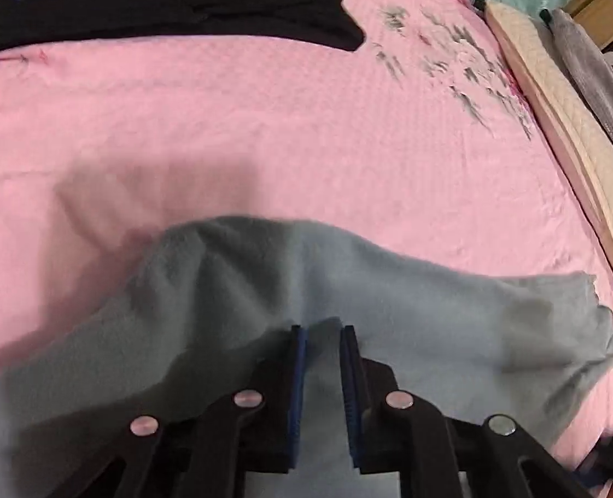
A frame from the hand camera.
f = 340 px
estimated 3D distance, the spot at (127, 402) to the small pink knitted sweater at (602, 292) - Not in frame.
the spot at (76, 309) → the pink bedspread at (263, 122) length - 12.8 cm.
